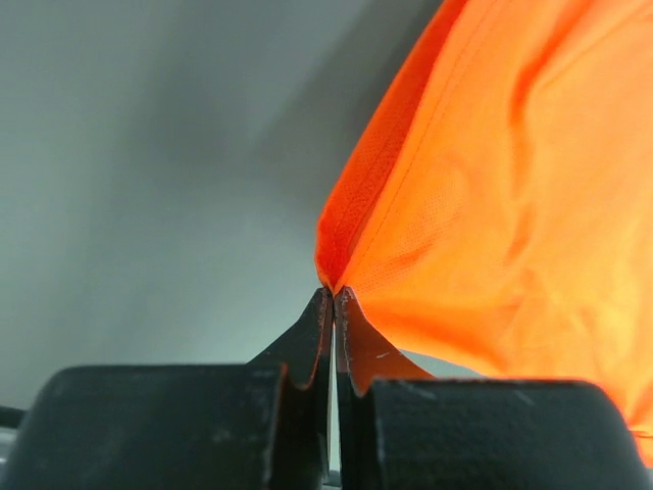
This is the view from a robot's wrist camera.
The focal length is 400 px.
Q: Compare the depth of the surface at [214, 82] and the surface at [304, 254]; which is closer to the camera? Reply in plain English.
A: Looks like the surface at [214, 82].
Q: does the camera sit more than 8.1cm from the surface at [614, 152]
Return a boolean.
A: true
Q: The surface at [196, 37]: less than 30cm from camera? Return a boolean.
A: true
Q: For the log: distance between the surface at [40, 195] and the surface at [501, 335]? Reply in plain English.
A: Estimated: 25.3cm.
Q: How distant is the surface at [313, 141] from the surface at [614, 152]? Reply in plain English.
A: Around 15.6cm, point to point.
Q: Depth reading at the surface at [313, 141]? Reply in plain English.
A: Maybe 18.7cm.
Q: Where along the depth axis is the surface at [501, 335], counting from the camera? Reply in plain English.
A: About 24.0cm.
